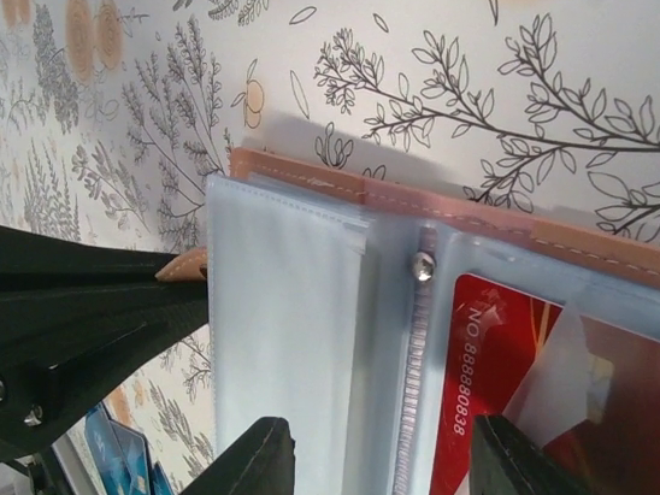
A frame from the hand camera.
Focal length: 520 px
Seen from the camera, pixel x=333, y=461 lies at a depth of 120 millimeters.
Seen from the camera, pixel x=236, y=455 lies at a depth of 76 millimeters.
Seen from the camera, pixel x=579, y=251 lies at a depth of 82 millimeters.
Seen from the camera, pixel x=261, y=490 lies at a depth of 74 millimeters.
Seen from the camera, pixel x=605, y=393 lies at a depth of 76 millimeters.
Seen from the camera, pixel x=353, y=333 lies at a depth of 107 millimeters.
